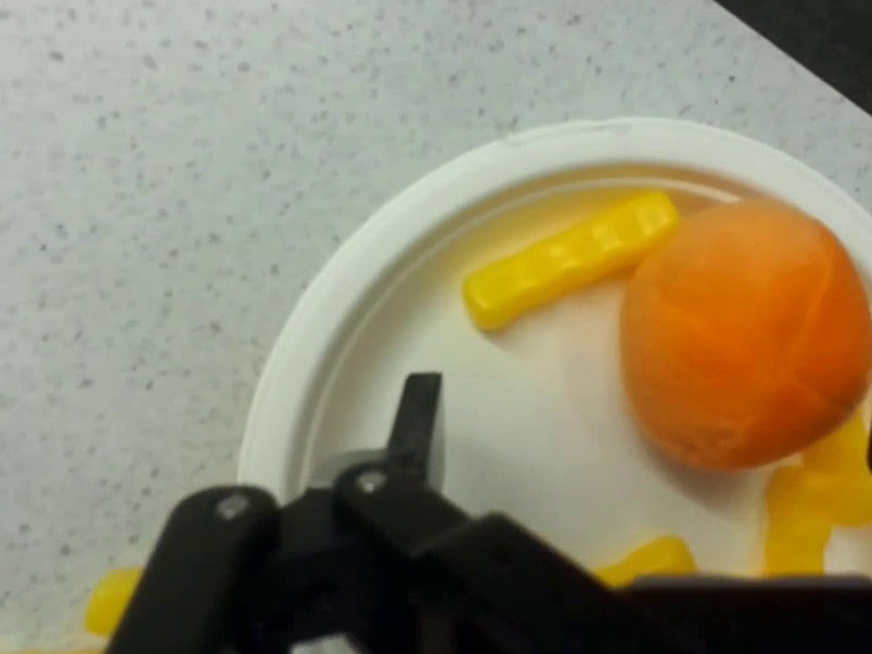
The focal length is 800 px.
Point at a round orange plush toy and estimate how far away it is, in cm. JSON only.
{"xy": [747, 334], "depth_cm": 15.1}
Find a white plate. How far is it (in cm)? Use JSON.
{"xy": [550, 459], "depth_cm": 19.1}
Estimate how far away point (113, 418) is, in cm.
18.0
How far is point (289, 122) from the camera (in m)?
0.182
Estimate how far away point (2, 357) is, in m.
0.176
